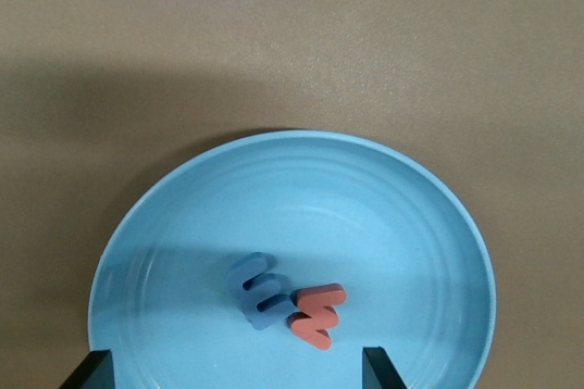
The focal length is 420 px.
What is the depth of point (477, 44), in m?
0.197
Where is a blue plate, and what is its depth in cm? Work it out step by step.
Position in the image: (345, 212)
Endpoints: (91, 295), (494, 295)
Size in pixels = 494 − 91 = 403 px
True size ≈ 18.9 cm
Distance = focal length × true size ÷ size in pixels = 420 × 18.9 ÷ 403 = 19.7 cm
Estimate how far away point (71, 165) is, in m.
0.199
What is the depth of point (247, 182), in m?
0.199
